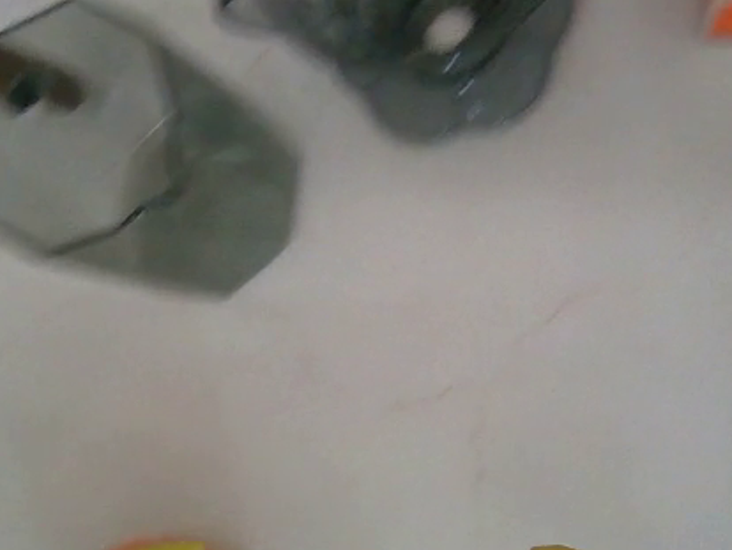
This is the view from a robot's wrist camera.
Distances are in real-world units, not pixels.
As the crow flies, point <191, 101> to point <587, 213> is 6 inches.
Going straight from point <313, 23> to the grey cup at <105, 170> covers 3 inches.
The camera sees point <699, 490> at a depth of 9 inches.
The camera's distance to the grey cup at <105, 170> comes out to 8 inches.
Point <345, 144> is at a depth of 12 inches.
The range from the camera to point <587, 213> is 10 inches.
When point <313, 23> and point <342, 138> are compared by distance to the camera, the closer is point <313, 23>.
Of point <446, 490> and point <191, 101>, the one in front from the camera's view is point <191, 101>.
